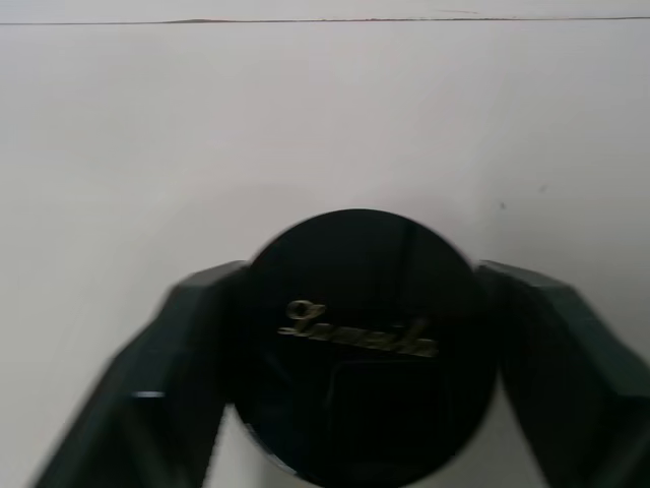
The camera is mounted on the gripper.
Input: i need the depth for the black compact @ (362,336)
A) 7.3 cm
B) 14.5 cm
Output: A
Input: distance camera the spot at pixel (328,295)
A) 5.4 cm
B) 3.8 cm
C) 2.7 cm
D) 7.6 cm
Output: D
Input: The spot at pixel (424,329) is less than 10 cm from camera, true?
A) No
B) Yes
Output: B
